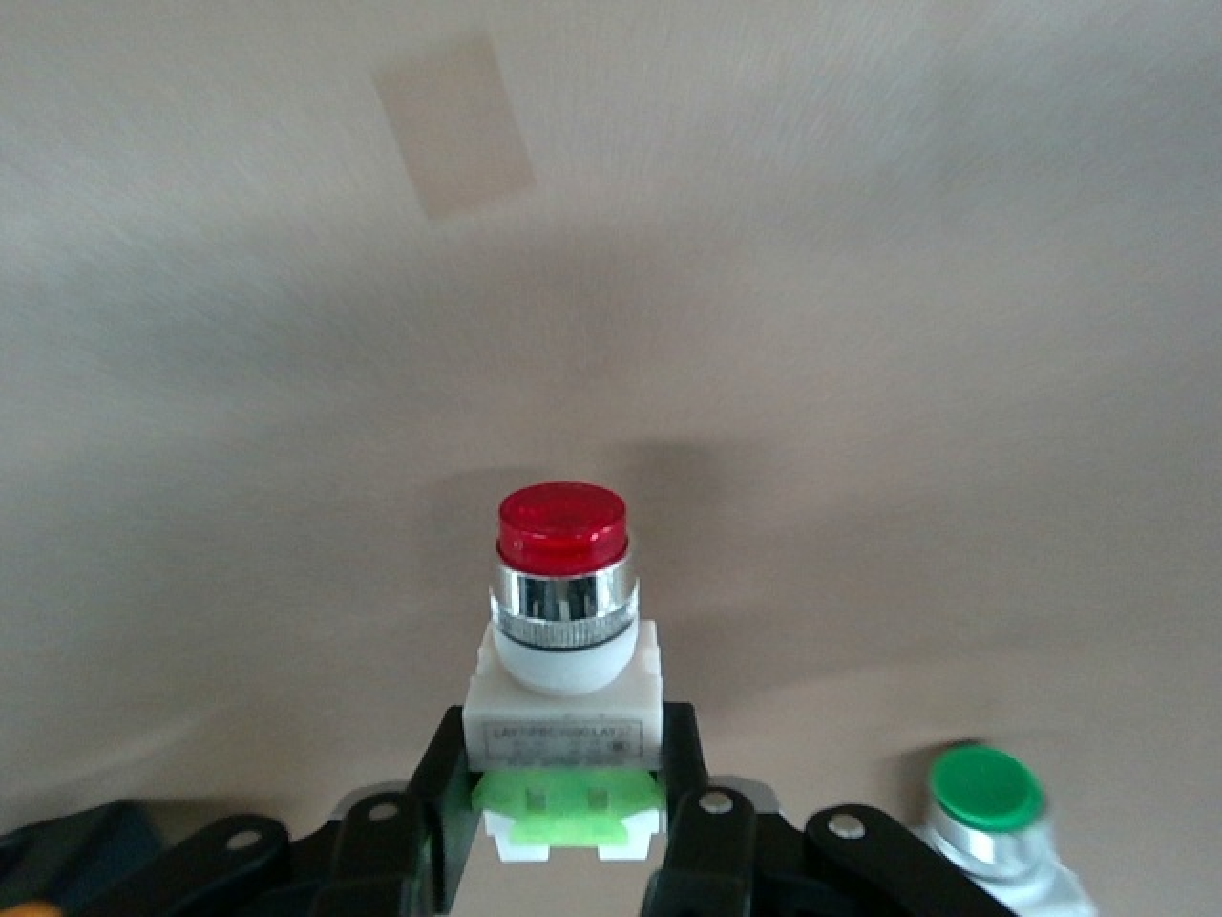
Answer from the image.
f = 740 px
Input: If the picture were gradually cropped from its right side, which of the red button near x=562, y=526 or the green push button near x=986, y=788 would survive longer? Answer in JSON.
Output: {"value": "the red button"}
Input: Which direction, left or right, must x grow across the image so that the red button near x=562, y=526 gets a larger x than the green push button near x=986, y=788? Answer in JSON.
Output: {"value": "left"}
